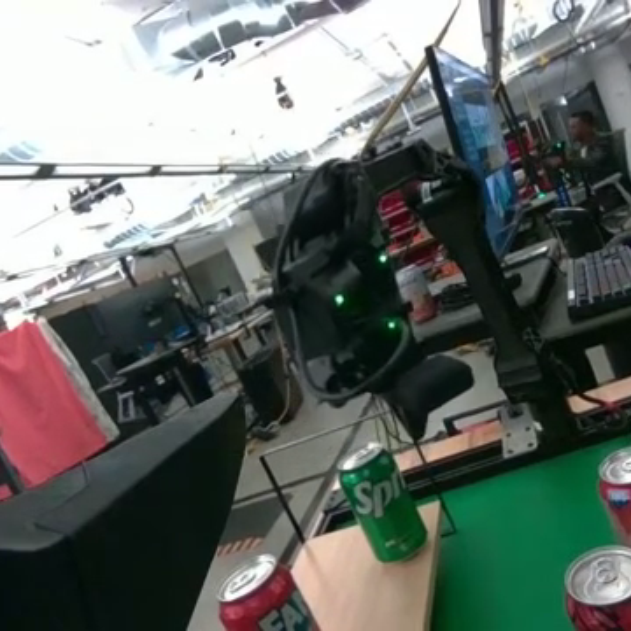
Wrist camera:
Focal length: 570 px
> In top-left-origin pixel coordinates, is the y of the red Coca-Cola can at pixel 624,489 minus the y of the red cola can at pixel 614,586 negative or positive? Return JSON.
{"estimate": "negative"}
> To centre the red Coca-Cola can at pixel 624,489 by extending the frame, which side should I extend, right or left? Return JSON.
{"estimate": "right"}
